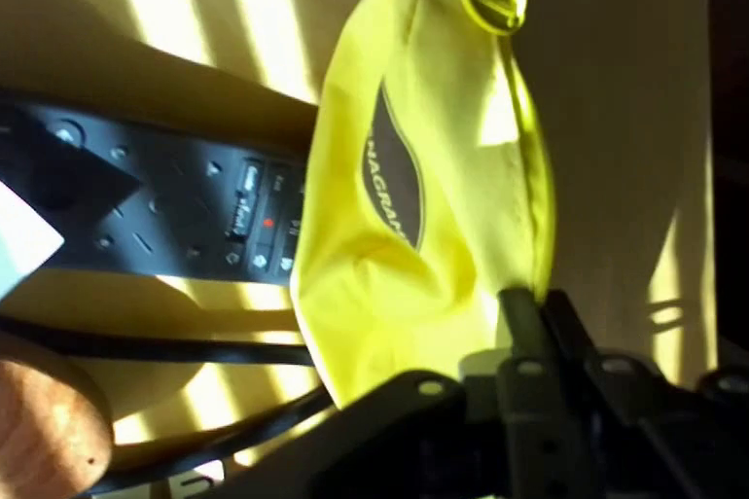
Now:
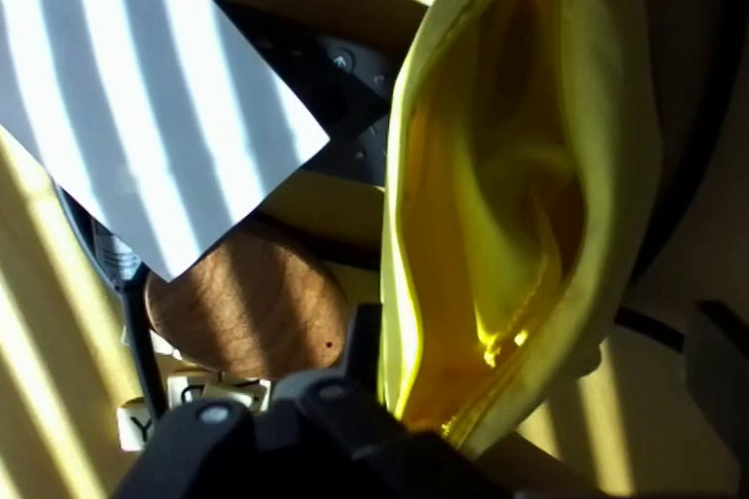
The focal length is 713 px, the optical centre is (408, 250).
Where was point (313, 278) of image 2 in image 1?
[62, 391]
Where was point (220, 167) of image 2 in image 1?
out of view
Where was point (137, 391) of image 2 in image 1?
out of view
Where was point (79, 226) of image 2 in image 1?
out of view
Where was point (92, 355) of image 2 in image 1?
out of view
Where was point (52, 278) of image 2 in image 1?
out of view
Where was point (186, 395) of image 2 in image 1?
out of view
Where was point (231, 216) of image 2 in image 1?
out of view
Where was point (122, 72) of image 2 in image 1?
out of view
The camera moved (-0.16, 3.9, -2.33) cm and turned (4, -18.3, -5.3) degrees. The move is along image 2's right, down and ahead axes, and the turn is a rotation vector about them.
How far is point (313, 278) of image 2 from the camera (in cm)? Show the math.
Match in image 1: (62, 391)
Lens distortion: small
Without the rotation = (62, 391) rotated by (-4, 18.3, 5.3) degrees = (298, 408)
Shift in y = 408 − 278 = 130 px
Pixels from centre = 408 − 250 = 158 px
Depth = (focal length × move down − pixels from centre × move ahead) / shift = (713 × 3.9 − 158 × (-2.33)) / 130 = (2780.7 − (-368.14)) / 130 = 3148.84 / 130 = 24.2 cm
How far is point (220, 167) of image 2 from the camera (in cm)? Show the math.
Match in image 1: out of view, so can't triangulate
Estimated depth ≈ 22.0 cm
